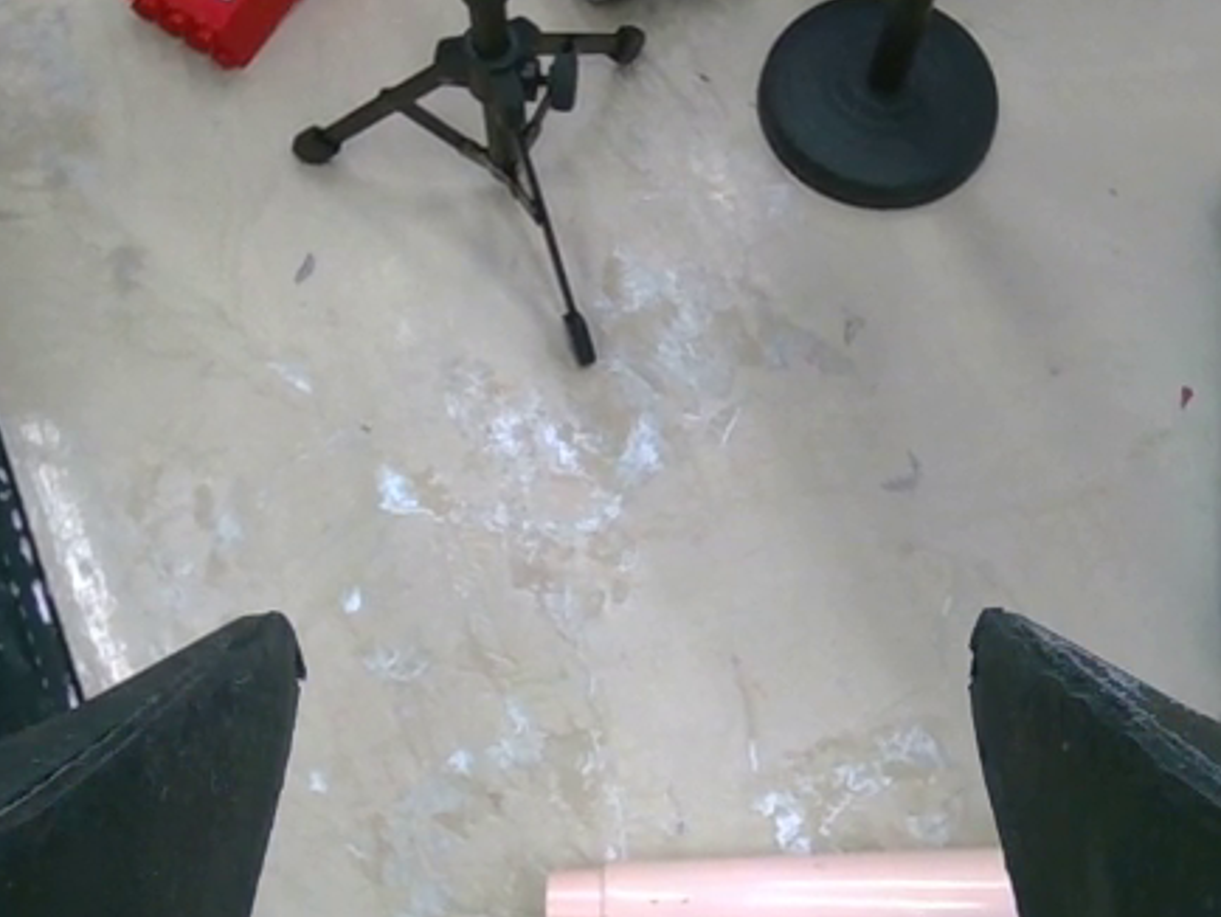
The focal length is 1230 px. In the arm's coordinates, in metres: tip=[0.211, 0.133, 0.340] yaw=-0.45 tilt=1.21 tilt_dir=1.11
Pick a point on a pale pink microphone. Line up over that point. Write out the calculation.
Pale pink microphone: at (912, 898)
Going straight down, the gripper lands at: (606, 898)
Error right in the picture ≈ 0.106 m
Error up in the picture ≈ 0.000 m
Picture right, in the arm's axes = (cos(yaw), sin(yaw)) = (cos(-0.45), sin(-0.45)) = (0.900, -0.435)
Picture up, in the arm's axes = (-sin(yaw), cos(yaw)) = (0.435, 0.900)
Move = error right × picture right + error up × picture up = 0.106 × (0.900, -0.435) + 0.000 × (0.435, 0.900) = (0.095, -0.046) m
Goal = tip + move = (0.211, 0.133) + (0.095, -0.046) = (0.306, 0.087) m
Distance to move = √(0.095² + (-0.046)²) = 0.106 m
Lined up before the move (within 0.02 m)? 0.106 ≥ 0.02, so no
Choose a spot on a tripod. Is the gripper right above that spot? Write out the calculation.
Tripod: at (507, 60)
Going straight down, the gripper lands at: (606, 898)
Error right in the picture ≈ -0.042 m
Error up in the picture ≈ 0.290 m
Picture right, in the arm's axes = (cos(yaw), sin(yaw)) = (cos(-0.45), sin(-0.45)) = (0.900, -0.435)
Picture up, in the arm's axes = (-sin(yaw), cos(yaw)) = (0.435, 0.900)
Move = error right × picture right + error up × picture up = -0.042 × (0.900, -0.435) + 0.290 × (0.435, 0.900) = (0.088, 0.279) m
Goal = tip + move = (0.211, 0.133) + (0.088, 0.279) = (0.299, 0.412) m
Distance to move = √(0.088² + 0.279²) = 0.293 m
Lined up (within 0.02 m)? 0.293 ≥ 0.02, so no
